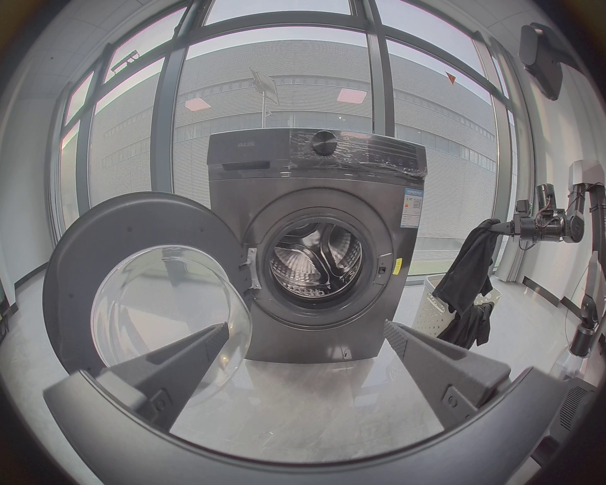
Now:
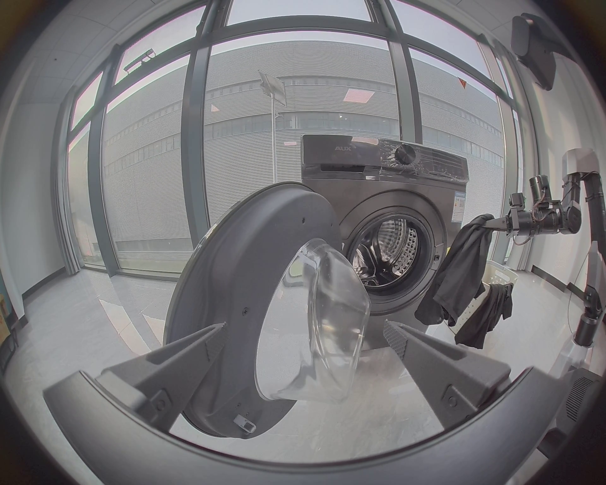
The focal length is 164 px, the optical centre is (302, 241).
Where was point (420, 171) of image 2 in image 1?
[347, 163]
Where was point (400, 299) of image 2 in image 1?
[336, 314]
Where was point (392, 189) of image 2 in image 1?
[310, 187]
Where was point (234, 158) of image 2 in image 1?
[200, 158]
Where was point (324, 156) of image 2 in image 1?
[227, 155]
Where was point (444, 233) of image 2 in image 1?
[390, 240]
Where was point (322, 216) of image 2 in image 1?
[174, 222]
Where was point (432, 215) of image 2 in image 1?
[371, 218]
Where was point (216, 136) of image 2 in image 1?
[185, 136]
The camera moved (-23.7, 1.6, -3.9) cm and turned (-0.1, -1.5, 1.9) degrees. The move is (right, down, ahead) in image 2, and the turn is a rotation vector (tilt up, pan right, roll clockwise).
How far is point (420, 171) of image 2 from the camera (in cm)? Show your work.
Same point in image 1: (347, 163)
Lens distortion: too large to triangulate
Estimated depth ≈ 39.5 cm
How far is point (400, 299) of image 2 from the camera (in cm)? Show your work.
Same point in image 1: (336, 314)
Lens distortion: too large to triangulate
Estimated depth ≈ 54.8 cm
